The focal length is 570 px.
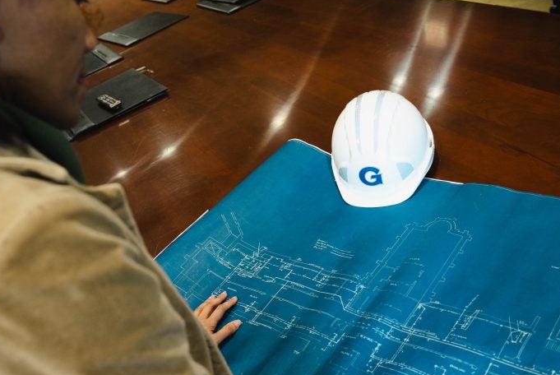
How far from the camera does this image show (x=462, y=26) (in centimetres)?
160

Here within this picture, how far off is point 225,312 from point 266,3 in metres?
1.50

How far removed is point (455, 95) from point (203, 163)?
622 millimetres

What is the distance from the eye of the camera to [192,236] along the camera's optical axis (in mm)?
1195

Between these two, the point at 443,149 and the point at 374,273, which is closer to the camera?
the point at 374,273

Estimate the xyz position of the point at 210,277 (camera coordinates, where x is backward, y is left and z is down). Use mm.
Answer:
(-1099, 133, 174)

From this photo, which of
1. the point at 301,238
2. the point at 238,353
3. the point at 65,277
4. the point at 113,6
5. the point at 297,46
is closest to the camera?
the point at 65,277

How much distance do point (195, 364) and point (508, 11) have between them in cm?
145

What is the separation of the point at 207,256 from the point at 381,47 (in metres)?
0.84

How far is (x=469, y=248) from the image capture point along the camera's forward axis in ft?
3.10

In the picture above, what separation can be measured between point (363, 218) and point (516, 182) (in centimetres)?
29

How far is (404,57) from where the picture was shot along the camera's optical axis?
1.54m

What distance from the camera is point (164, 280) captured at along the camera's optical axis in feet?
1.73

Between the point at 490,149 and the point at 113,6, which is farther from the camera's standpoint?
the point at 113,6

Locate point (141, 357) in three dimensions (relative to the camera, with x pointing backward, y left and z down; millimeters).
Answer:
(-438, 107, 131)

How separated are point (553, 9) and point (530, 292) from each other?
2.54 meters

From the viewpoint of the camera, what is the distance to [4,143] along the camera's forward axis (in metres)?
0.46

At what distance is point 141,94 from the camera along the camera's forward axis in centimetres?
182

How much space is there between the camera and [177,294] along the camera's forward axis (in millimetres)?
550

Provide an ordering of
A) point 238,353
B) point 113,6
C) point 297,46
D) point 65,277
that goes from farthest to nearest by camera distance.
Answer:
1. point 113,6
2. point 297,46
3. point 238,353
4. point 65,277

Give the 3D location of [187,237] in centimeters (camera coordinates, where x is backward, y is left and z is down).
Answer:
(-120, 19, 10)

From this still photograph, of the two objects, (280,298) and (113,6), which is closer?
(280,298)

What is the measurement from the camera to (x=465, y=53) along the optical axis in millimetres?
1470
